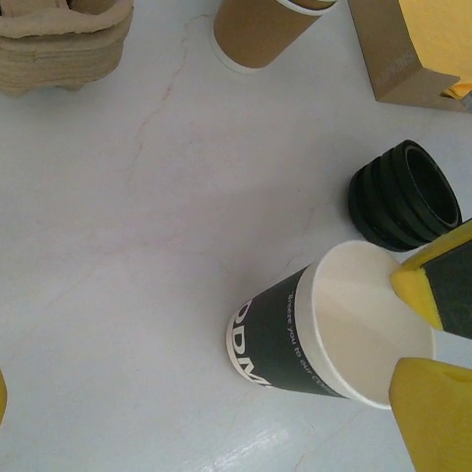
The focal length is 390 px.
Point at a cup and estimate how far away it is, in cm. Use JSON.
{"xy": [330, 329], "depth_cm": 18.9}
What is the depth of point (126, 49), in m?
0.324
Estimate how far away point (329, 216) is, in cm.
35.6
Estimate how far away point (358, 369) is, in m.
0.188
